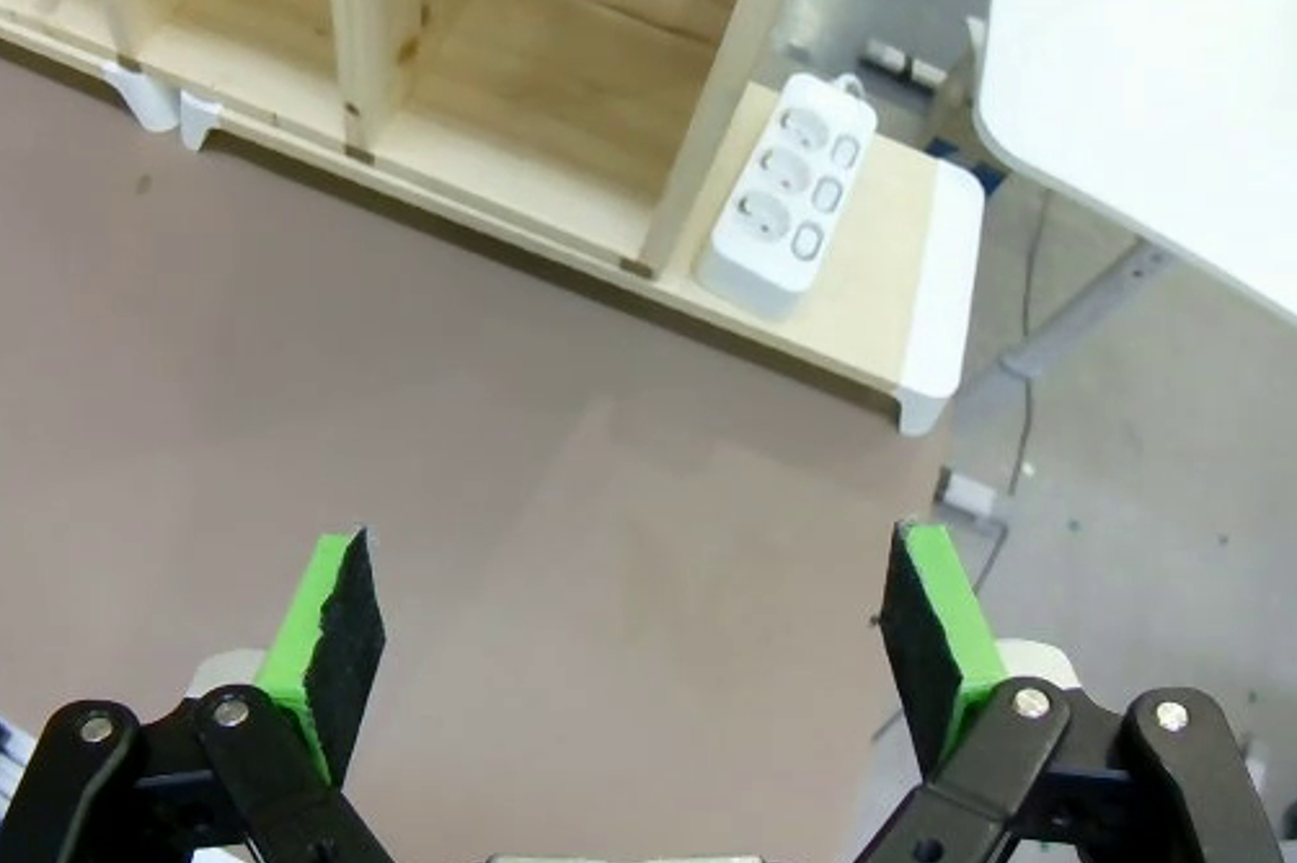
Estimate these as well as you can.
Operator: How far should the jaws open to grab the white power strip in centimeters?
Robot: ~6.8cm.
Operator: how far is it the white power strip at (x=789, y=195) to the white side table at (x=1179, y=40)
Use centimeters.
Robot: ~70.5cm.
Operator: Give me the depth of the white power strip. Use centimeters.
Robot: ~58.5cm.
